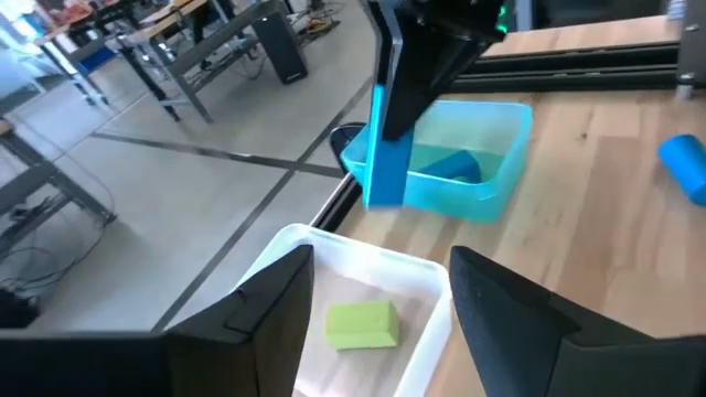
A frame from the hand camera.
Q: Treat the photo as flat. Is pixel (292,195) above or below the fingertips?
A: In the photo, pixel (292,195) is above the fingertips.
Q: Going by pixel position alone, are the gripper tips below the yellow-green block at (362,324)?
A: No.
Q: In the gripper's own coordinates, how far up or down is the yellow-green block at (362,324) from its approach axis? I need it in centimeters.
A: It's 14.8 cm down in the gripper's frame.
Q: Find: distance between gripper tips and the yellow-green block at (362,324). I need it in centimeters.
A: I'd put it at 21.5 cm.
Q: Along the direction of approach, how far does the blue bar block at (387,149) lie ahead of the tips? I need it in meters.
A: Something like 0.093 m.
